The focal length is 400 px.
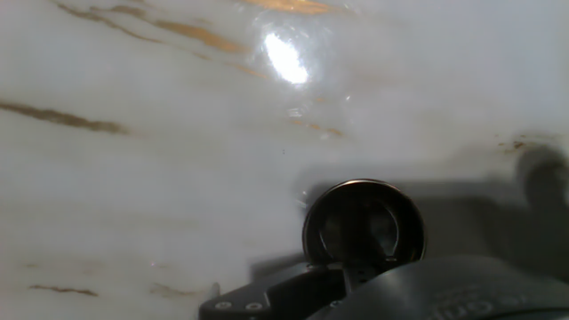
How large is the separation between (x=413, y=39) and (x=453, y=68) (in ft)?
0.081

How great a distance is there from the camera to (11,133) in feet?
0.713

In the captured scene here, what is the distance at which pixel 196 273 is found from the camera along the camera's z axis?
220mm

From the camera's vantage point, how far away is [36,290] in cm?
22.5

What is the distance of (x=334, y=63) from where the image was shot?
0.206 metres

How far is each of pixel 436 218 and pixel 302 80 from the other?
0.100m

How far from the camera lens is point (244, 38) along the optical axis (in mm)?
207

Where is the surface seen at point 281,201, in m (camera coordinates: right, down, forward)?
(-0.005, 0.021, 0.214)

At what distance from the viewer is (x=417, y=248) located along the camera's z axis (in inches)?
7.97

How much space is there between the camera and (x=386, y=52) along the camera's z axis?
0.204m

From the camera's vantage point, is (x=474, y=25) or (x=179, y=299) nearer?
(x=474, y=25)

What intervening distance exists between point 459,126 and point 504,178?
35mm

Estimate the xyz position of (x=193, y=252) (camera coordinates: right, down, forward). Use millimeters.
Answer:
(-53, 49, 219)

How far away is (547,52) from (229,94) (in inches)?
6.32

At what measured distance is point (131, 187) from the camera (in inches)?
8.54

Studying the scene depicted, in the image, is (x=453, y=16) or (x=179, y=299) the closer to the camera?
(x=453, y=16)

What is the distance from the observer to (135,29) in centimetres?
20.9

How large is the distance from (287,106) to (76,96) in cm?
11.2

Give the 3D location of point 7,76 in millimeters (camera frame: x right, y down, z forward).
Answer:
(-151, -45, 214)

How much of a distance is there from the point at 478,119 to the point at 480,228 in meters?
0.057
